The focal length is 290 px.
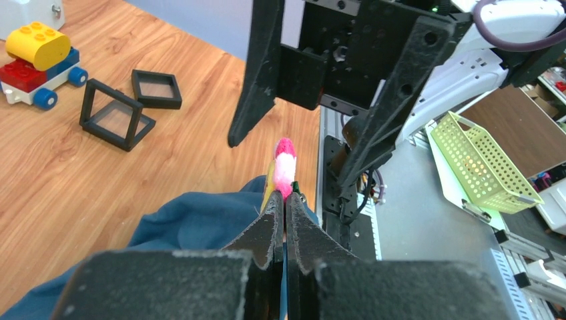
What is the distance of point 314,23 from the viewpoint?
0.22m

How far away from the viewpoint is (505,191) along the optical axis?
69.3 cm

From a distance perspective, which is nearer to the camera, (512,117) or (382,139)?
(382,139)

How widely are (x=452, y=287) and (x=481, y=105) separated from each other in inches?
166.15

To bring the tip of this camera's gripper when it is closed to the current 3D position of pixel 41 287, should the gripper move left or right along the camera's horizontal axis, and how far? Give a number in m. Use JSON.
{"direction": "left", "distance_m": 0.209}

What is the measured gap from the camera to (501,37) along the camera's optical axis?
362mm

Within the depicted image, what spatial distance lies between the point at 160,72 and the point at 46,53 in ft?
0.63

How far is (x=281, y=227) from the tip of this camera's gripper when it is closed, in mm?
50

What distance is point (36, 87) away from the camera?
365 mm

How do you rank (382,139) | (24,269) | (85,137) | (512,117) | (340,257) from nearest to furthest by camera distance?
(340,257)
(382,139)
(24,269)
(85,137)
(512,117)

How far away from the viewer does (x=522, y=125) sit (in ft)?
10.25

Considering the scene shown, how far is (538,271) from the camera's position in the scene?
2.214ft

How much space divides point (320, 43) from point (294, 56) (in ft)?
0.08

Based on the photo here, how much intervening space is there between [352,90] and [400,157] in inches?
21.84

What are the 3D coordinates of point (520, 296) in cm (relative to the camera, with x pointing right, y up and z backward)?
(49.6, -28.5, -60.9)

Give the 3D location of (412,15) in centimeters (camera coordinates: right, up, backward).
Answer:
(7.7, 9.2, -17.7)

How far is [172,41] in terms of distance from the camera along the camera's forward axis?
609 millimetres

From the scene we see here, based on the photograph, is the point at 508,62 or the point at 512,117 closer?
the point at 508,62

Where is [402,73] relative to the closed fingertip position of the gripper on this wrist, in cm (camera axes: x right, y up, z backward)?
(7.4, 7.4, -3.2)

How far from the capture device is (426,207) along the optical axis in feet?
2.16

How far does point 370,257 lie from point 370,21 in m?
0.40

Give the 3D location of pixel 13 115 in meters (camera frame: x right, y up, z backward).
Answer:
(-0.348, 0.061, -0.362)

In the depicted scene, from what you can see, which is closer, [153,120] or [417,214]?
[153,120]

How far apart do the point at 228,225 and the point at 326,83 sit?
17.5 centimetres

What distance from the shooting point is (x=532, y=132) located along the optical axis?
3057mm

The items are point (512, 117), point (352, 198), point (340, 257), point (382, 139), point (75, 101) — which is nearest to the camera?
point (340, 257)

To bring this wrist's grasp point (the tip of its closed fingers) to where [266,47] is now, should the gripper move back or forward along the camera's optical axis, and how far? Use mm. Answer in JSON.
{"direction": "forward", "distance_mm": 54}
